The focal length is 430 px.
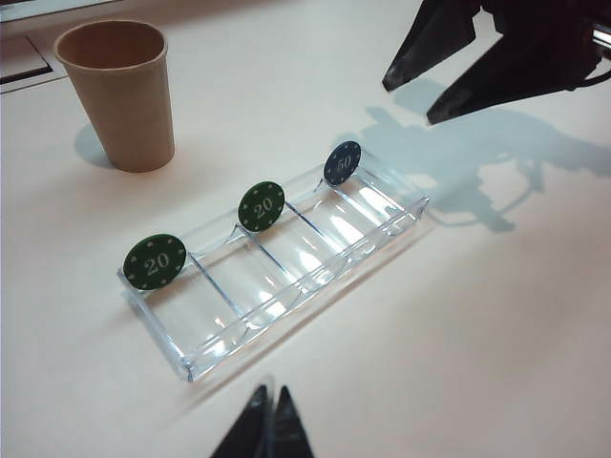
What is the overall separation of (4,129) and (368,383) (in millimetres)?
368

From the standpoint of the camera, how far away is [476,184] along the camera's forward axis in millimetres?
369

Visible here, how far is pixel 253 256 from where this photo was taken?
11.82 inches

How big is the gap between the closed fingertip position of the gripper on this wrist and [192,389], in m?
0.16

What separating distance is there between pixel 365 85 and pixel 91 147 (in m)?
0.28

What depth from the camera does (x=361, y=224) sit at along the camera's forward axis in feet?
1.08

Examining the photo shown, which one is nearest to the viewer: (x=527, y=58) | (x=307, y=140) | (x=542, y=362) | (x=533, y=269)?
(x=527, y=58)

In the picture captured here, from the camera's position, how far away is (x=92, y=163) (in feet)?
1.16

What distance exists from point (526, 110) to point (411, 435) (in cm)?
36.9

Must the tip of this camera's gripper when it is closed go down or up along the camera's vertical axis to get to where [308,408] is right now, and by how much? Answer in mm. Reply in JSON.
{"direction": "down", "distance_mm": 58}

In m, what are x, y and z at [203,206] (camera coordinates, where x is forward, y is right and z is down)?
(0.330, -0.084, -0.018)

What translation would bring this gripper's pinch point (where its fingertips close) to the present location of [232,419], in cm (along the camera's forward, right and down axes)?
(13.3, -3.3, 6.1)

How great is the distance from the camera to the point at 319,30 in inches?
21.65

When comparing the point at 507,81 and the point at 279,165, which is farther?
the point at 279,165

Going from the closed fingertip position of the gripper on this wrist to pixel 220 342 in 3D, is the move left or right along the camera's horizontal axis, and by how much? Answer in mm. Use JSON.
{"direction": "left", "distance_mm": 46}

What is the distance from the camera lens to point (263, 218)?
12.13 inches

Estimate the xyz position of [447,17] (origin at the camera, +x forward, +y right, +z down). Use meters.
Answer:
(0.275, 0.084, -0.134)

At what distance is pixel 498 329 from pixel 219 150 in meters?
0.26

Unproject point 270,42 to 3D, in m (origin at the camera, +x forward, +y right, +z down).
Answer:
(0.518, -0.051, -0.224)

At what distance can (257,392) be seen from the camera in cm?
23.0

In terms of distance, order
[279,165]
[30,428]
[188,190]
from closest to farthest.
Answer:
[30,428]
[188,190]
[279,165]

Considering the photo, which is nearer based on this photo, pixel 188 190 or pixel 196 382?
pixel 196 382

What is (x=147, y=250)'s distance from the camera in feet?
0.84

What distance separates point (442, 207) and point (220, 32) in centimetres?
35.6

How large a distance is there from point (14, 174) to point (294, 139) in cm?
22.6

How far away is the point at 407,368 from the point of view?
0.830 ft
